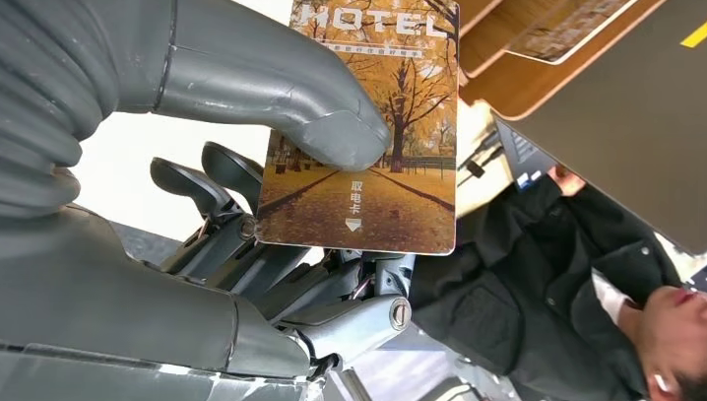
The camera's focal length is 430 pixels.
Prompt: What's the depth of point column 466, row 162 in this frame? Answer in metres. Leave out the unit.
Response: 0.505

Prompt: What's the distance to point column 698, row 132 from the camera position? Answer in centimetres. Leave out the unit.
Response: 29.0

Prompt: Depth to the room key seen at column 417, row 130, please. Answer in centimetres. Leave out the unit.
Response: 12.6

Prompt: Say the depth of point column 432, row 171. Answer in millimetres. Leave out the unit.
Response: 123

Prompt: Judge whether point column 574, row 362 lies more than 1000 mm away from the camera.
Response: nope

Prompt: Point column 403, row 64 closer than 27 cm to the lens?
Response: yep

